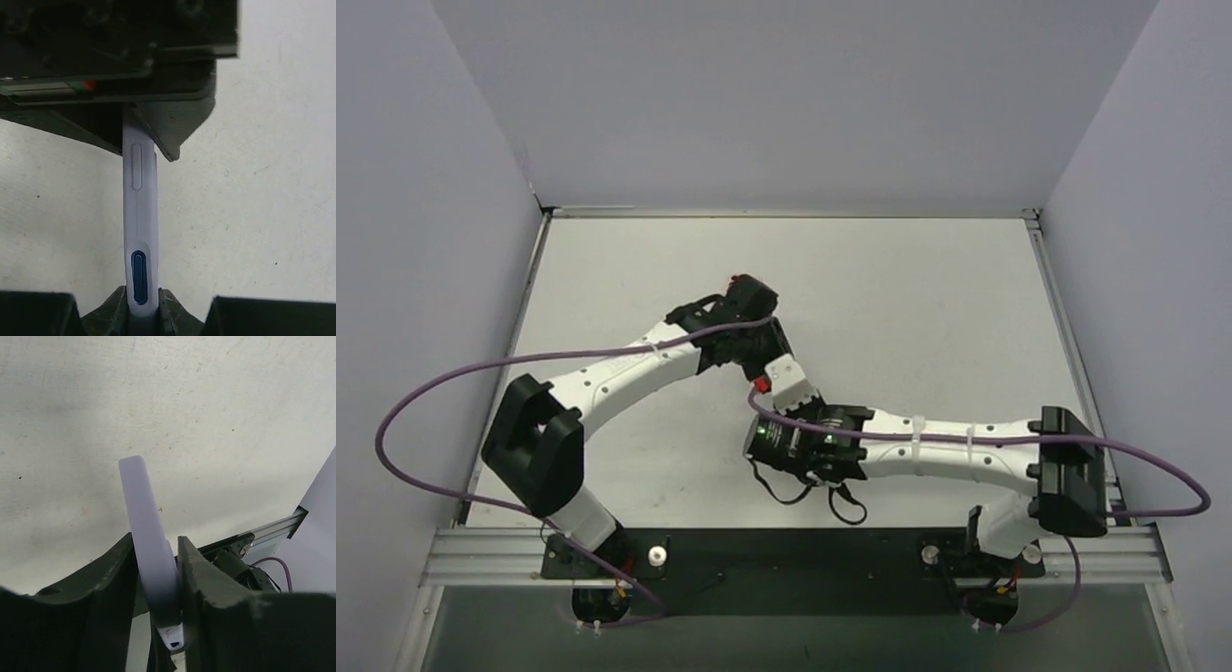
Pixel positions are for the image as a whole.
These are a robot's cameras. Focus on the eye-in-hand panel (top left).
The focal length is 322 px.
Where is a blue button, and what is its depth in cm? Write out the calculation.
Position in the image: (139, 276)
Opposite edges: (137, 250), (142, 304)
Size in pixels = √((142 - 137)² + (304 - 250)²) = 54 px
Physical size ≈ 1.9 cm
Depth = focal length × physical size / size in pixels = 322 × 1.9 / 54 = 11.3 cm
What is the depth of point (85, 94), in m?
0.077
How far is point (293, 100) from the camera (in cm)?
38.1
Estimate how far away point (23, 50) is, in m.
0.069
